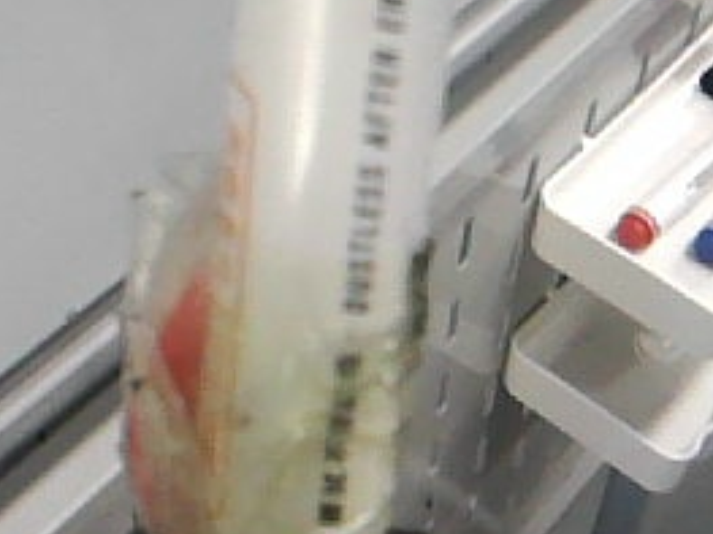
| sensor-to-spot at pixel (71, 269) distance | 10.7 inches |
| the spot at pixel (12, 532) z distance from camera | 12.1 inches |
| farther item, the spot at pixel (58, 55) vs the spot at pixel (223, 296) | the spot at pixel (58, 55) |
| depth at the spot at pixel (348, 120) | 3.4 inches |
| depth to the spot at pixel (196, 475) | 4.0 inches |
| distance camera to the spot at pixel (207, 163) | 4.1 inches |
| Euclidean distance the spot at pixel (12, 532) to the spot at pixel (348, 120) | 9.6 inches |
